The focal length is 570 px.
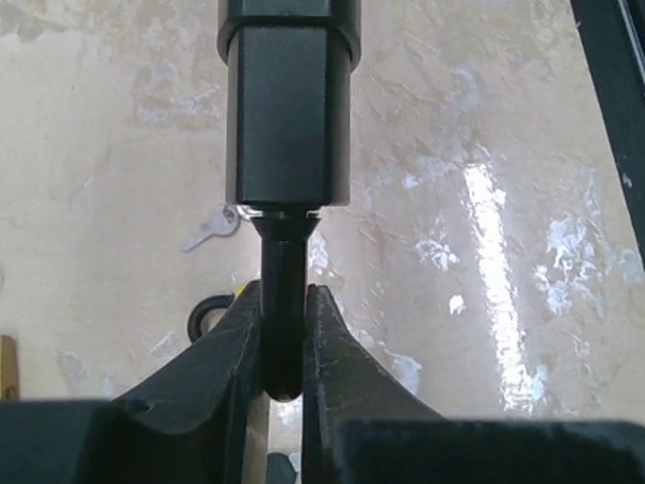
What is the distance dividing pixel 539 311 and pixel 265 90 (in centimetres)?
26.3

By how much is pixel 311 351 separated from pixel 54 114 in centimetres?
33.9

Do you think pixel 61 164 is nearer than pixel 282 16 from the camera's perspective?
No

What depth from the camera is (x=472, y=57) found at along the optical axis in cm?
35.8

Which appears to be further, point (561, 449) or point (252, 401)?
point (252, 401)

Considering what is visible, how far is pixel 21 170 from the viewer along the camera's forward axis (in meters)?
0.36

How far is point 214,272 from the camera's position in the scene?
1.099 ft

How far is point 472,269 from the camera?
1.065 ft

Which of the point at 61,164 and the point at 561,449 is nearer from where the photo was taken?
the point at 561,449

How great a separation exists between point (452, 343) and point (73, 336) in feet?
0.71

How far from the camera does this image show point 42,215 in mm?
352

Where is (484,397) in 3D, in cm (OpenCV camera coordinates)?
(8.7, 8.3, 30.7)

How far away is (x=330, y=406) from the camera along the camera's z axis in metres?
0.08

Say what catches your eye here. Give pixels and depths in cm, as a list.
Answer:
- black padlock (289, 71): 9.7 cm

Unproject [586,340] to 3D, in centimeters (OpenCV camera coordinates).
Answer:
(14.4, 5.4, 31.1)

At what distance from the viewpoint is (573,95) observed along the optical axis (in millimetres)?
347

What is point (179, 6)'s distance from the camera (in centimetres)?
38.4

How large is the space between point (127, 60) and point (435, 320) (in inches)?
10.35
